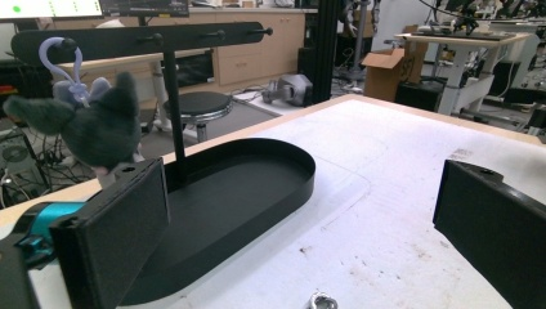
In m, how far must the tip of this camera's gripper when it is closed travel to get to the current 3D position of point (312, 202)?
0.237

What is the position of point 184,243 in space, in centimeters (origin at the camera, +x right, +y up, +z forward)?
(-8.9, -9.0, 27.9)

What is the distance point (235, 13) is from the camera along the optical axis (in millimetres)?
2655

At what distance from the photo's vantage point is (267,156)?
437mm

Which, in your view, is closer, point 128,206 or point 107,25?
point 128,206

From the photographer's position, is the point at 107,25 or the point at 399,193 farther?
the point at 107,25

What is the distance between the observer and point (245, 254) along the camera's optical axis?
0.881ft

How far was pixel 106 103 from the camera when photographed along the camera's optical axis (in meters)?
0.236

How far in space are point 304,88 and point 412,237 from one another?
7.491ft

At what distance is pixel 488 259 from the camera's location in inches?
2.88

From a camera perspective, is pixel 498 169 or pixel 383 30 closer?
pixel 498 169

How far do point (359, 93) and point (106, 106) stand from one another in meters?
3.097

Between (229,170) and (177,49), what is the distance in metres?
0.180

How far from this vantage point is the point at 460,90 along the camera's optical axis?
183.5cm

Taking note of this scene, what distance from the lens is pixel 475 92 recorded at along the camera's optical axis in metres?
2.101

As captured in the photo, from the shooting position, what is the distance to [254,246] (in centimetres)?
27.8

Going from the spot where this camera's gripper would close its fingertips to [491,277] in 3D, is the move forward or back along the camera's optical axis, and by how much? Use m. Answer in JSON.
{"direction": "back", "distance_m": 0.041}

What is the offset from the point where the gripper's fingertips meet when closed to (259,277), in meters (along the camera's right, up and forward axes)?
(-0.022, -0.101, 0.132)

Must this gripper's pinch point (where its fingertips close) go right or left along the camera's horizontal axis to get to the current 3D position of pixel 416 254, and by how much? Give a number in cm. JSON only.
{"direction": "right", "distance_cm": 13.1}

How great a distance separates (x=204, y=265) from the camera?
0.795 ft

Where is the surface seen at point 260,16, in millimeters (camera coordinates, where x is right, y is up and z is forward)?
(-130, 1439, 2899)

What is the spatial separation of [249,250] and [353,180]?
0.184m

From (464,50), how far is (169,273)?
212.7cm

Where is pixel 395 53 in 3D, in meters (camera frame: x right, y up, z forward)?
(0.973, 0.800, 2.205)

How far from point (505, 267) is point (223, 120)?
2.344m

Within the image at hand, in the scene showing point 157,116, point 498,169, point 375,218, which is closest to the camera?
point 375,218

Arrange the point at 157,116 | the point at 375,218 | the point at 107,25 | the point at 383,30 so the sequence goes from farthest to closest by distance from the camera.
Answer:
the point at 383,30 → the point at 157,116 → the point at 107,25 → the point at 375,218
